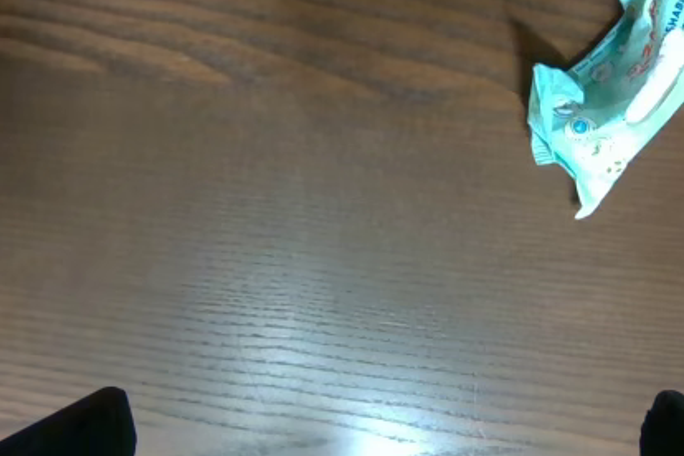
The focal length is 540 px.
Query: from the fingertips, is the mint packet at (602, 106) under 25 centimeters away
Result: yes
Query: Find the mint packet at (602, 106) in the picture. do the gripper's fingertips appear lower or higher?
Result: lower
